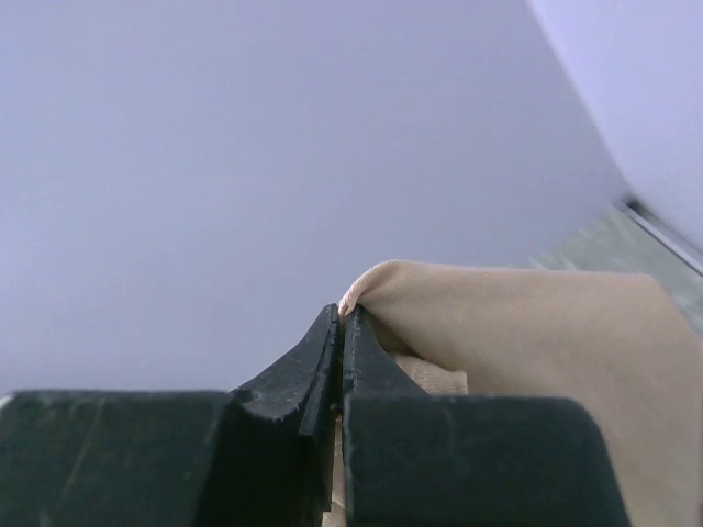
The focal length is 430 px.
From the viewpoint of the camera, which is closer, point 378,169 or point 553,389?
point 553,389

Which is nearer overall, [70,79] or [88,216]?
[70,79]

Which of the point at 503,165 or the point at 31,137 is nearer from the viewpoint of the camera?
the point at 31,137

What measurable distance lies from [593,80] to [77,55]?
2.147 ft

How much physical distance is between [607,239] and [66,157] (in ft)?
2.759

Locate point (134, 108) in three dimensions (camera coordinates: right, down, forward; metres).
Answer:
(-0.302, -0.205, 0.570)

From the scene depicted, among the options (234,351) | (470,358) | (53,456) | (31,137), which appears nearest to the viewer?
(53,456)

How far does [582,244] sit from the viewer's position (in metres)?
0.746

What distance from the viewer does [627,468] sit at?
14.5 cm

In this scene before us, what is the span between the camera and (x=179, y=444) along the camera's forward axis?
0.103ft

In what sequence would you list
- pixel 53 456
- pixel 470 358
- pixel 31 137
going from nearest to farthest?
pixel 53 456, pixel 470 358, pixel 31 137

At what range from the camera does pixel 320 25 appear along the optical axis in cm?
54.1

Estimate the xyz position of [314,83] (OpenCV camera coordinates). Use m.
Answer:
(-0.062, -0.241, 0.583)

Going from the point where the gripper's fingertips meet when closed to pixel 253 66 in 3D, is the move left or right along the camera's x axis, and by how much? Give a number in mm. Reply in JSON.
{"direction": "left", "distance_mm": 135}

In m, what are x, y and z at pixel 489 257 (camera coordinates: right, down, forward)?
(0.239, -0.007, 0.802)

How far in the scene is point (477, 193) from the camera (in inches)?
28.29

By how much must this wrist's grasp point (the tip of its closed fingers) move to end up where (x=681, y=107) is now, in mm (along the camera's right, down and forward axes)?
(326, -173, 277)

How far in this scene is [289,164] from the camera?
649 mm

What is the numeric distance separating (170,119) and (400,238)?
400mm

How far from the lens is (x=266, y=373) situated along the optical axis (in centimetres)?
8.8

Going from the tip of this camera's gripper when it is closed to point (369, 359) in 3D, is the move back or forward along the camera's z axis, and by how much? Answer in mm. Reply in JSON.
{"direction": "back", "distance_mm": 54}

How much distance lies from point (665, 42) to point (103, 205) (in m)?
0.720

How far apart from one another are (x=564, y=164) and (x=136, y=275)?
739mm

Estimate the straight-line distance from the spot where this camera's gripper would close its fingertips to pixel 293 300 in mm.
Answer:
670

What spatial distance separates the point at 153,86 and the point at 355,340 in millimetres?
580

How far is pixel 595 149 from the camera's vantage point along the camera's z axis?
2.283 ft

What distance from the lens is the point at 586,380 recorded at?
14.8 cm
